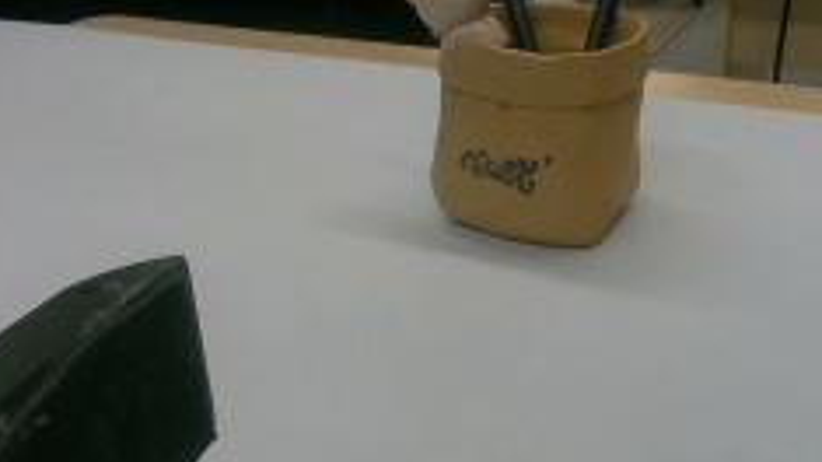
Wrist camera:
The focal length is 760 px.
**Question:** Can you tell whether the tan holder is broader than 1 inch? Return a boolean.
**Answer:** true

